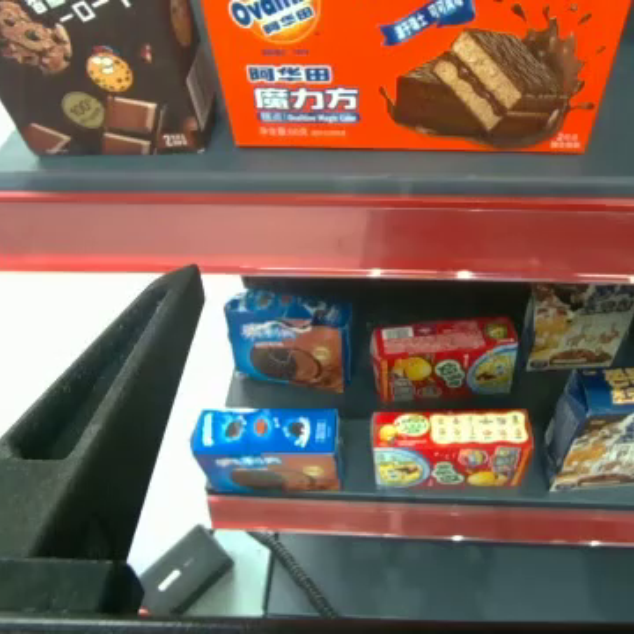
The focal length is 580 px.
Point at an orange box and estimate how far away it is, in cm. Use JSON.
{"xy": [472, 76], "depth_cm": 25.5}
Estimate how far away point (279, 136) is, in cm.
28.2
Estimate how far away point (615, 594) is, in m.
0.940
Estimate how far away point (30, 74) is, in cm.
25.3
